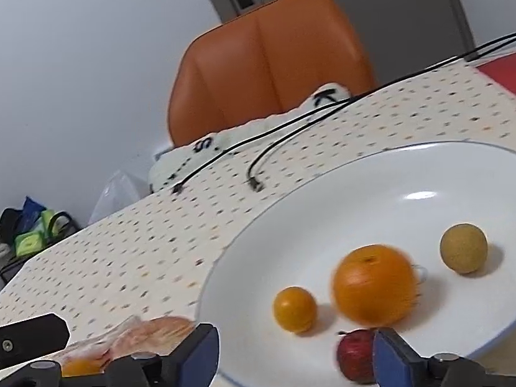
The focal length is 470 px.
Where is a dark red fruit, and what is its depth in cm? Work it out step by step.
Location: (357, 355)
Opposite edges: (355, 330), (355, 383)
Size in the image = 383 - 330 = 53 px
Actual size ≈ 2.4 cm
Depth = focal length * actual size / size in the image = 470 * 2.4 / 53 = 21.3 cm
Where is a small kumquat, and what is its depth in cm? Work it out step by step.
Location: (294, 308)
Opposite edges: (295, 287), (295, 334)
Size in the image = 334 - 287 = 47 px
Actual size ≈ 2.6 cm
Depth = focal length * actual size / size in the image = 470 * 2.6 / 47 = 26.0 cm
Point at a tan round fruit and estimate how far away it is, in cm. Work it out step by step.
Location: (464, 248)
Opposite edges: (464, 223), (464, 276)
Size in the image = 276 - 223 = 53 px
Actual size ≈ 2.8 cm
Depth = focal length * actual size / size in the image = 470 * 2.8 / 53 = 24.8 cm
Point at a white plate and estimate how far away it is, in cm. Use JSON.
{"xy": [480, 168], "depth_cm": 26.8}
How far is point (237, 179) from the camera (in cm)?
52.6
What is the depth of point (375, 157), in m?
0.322
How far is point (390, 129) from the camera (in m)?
0.455
